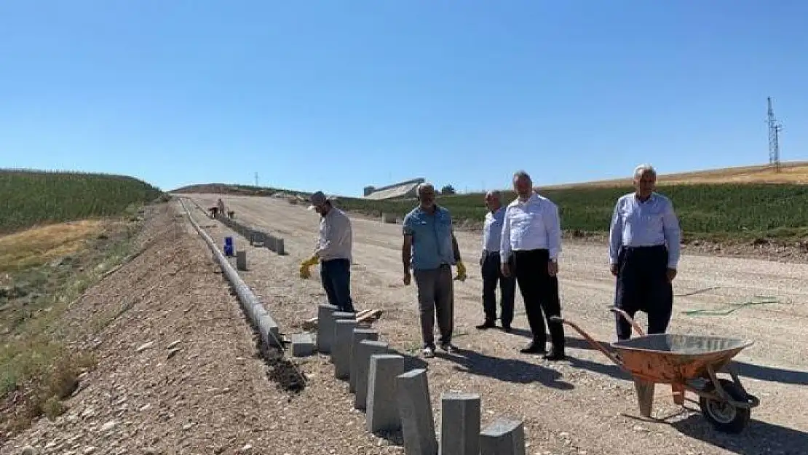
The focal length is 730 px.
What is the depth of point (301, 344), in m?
8.16
